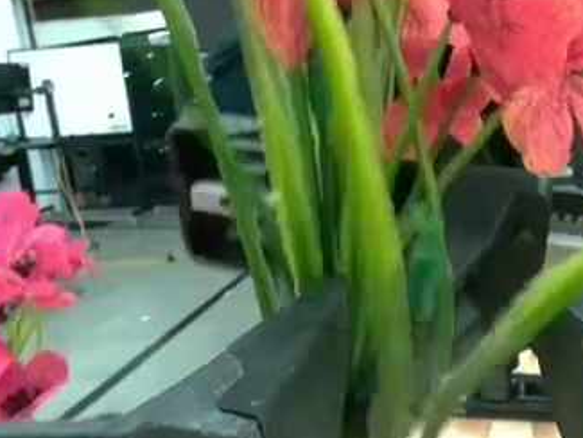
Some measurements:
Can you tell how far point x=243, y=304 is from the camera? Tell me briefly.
Approximately 3.49 m.
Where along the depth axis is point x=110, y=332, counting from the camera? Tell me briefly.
3.32 m, roughly.
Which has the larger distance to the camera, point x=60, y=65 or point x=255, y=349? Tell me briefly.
It would be point x=60, y=65.
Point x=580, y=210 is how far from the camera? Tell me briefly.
Maybe 0.16 m.
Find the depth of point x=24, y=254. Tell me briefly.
0.21 m.
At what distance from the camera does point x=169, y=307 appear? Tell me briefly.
I'd estimate 3.58 m.
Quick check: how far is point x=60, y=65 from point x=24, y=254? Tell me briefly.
Just about 5.13 m.
